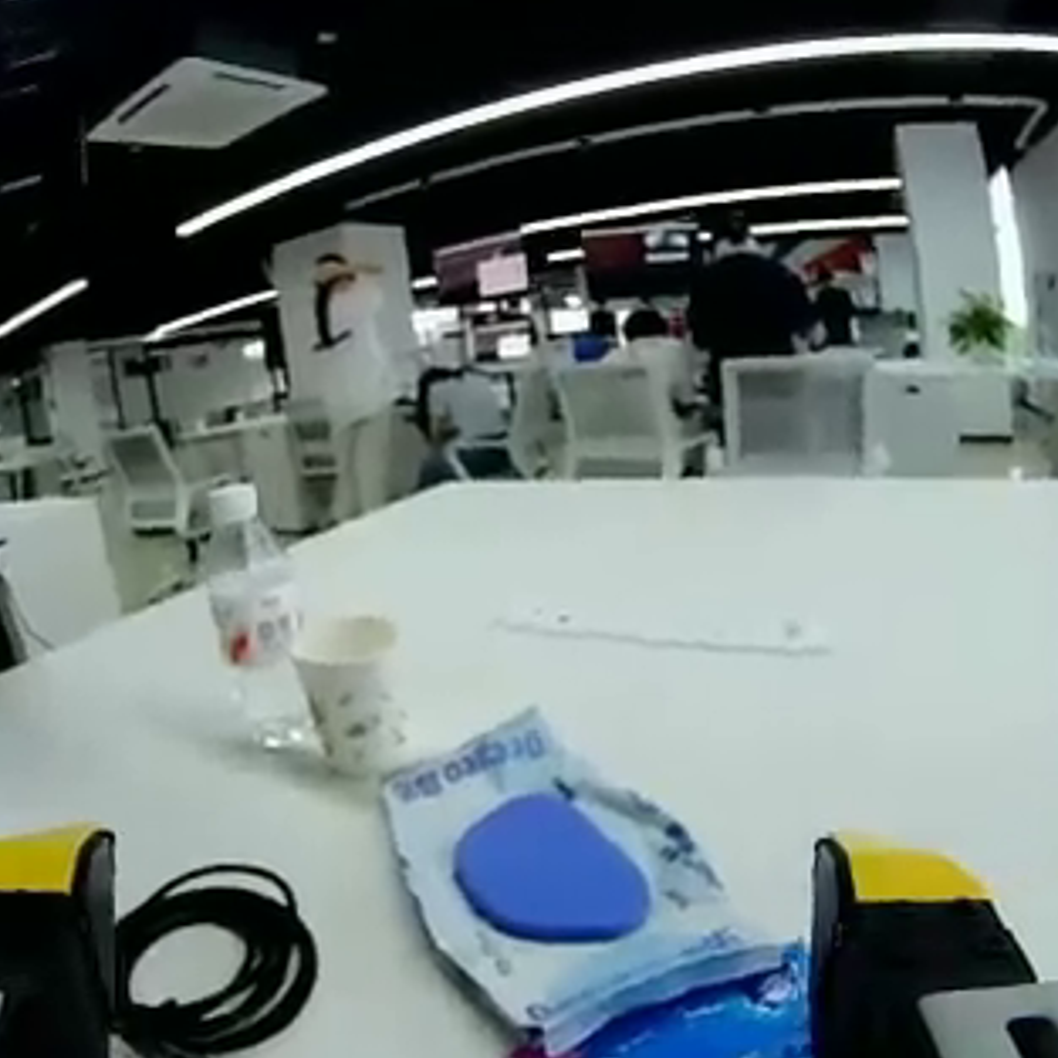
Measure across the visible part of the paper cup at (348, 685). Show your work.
Real size ~ 9.9 cm
Endpoints: (341, 620), (359, 774)
Size in pixels = sqrt((359 - 341)**2 + (774 - 620)**2) = 155 px
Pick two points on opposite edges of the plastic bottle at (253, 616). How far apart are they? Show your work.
Real size ~ 5.6 cm
Endpoints: (216, 623), (299, 609)
Size in pixels = sqrt((299 - 216)**2 + (623 - 609)**2) = 84 px
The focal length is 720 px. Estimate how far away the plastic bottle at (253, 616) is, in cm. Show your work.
Distance = focal length * real size / size in pixels = 720 * 5.6 / 84 = 48.0 cm
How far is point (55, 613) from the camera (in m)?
1.944
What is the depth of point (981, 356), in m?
2.678
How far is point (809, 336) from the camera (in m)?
2.547
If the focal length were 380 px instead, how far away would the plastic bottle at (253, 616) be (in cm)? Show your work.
Distance = focal length * real size / size in pixels = 380 * 5.6 / 84 = 25.3 cm
